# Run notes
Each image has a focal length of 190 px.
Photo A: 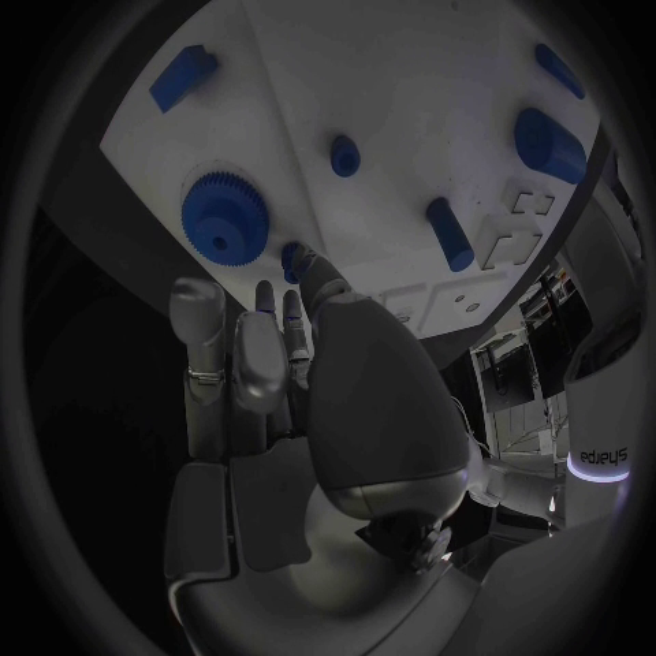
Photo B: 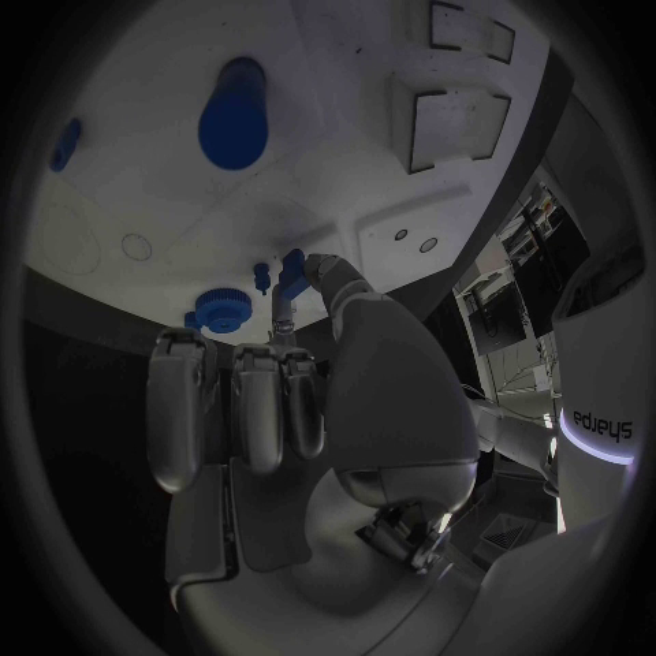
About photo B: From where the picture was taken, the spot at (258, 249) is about 13.5 centimetres away.
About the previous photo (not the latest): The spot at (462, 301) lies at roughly 20.9 centimetres from the camera.
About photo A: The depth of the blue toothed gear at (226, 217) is 9.1 centimetres.
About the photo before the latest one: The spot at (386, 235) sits 12.0 centimetres from the camera.
